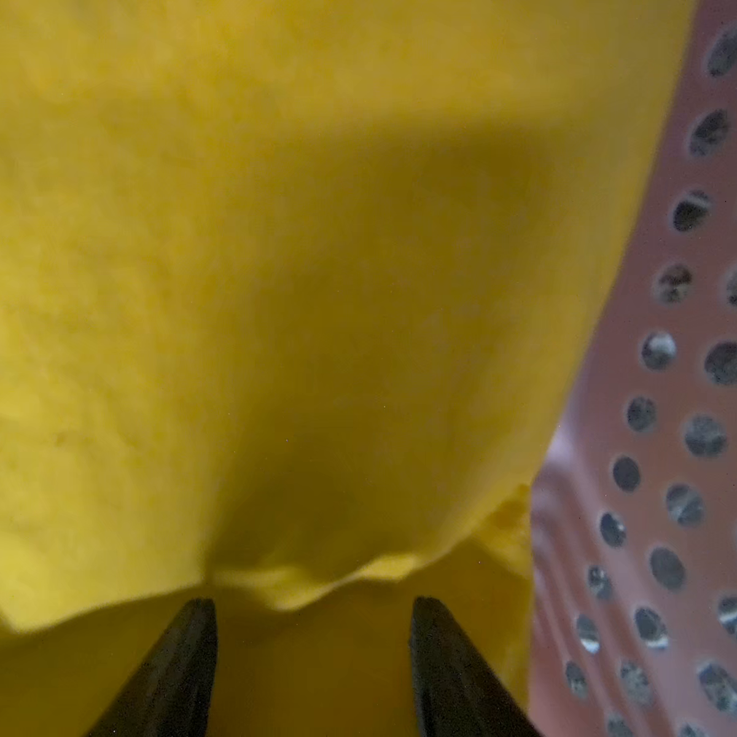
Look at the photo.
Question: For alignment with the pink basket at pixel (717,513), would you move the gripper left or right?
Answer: Right.

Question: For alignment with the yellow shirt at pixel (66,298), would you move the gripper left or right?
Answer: Left.

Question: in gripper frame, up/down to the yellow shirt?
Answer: 2.7 inches up.

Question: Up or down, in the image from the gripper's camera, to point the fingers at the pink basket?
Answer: Up.

